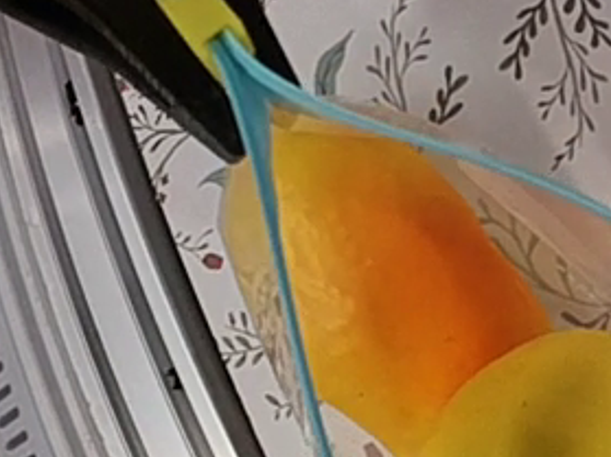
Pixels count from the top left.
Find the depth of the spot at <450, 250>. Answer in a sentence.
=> The estimated depth of the spot at <450, 250> from the camera is 151 millimetres.
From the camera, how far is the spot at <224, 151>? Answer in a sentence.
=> The photo places the spot at <224, 151> at a depth of 130 millimetres.
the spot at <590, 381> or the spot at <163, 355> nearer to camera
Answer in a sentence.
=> Between the spot at <590, 381> and the spot at <163, 355>, the one closer to the camera is the spot at <590, 381>.
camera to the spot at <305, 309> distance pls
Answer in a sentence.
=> Looking through the camera, the spot at <305, 309> is about 151 millimetres away.
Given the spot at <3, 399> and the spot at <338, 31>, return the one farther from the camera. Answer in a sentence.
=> Depth comparison of the spot at <3, 399> and the spot at <338, 31>: the farther is the spot at <3, 399>.
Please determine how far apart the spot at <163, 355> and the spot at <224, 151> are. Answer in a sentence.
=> The spot at <163, 355> and the spot at <224, 151> are 160 millimetres apart.
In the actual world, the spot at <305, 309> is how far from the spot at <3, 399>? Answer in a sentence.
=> The actual distance between the spot at <305, 309> and the spot at <3, 399> is close to 222 millimetres.
